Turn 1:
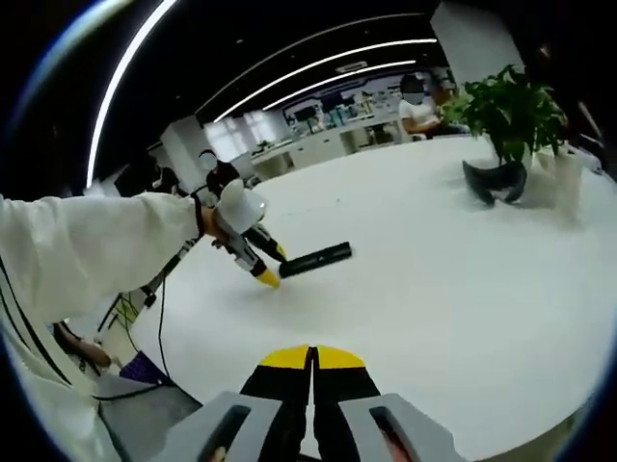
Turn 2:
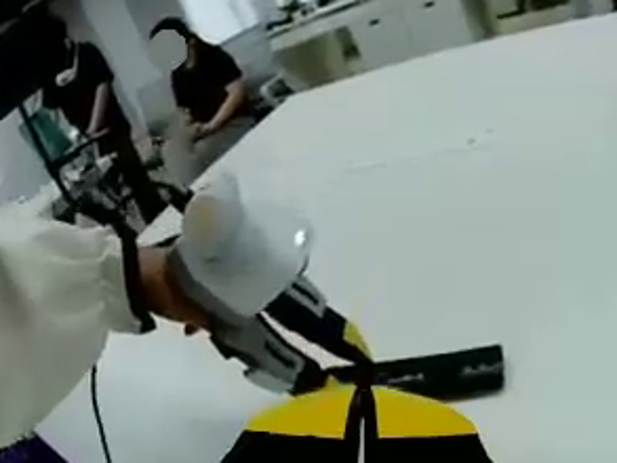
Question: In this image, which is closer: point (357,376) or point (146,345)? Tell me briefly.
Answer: Looks like point (357,376).

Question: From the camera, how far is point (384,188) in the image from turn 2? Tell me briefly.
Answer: The depth is 61.3 cm.

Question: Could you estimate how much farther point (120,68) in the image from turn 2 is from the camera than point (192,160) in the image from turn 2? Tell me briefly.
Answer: Roughly 141.0 cm.

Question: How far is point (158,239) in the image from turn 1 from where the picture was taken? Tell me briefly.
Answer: Estimated at 24.3 cm.

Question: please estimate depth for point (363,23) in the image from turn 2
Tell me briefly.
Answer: Looks like 259.2 cm.

